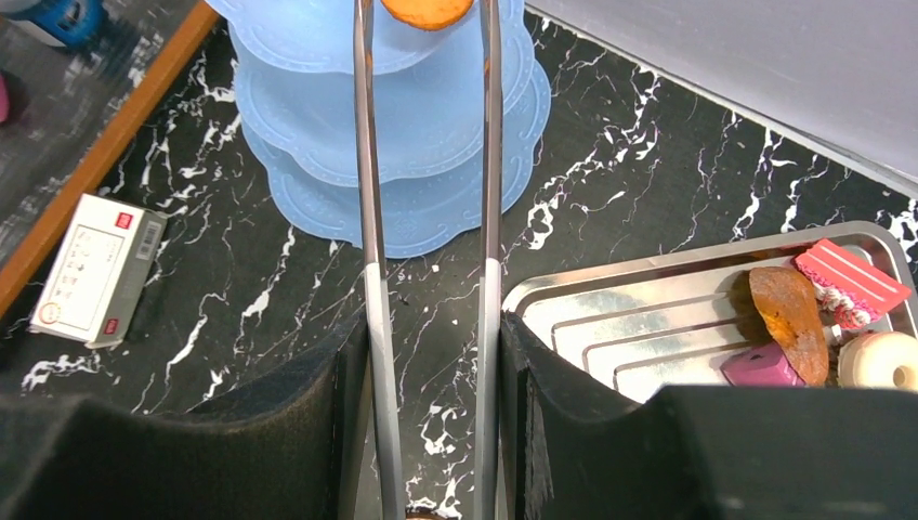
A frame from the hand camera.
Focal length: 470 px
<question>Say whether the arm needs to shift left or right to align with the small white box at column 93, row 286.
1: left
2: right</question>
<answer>1</answer>
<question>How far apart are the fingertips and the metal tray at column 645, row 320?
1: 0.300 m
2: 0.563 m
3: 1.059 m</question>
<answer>1</answer>
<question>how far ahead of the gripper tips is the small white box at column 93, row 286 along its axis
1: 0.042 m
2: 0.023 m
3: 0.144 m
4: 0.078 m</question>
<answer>3</answer>
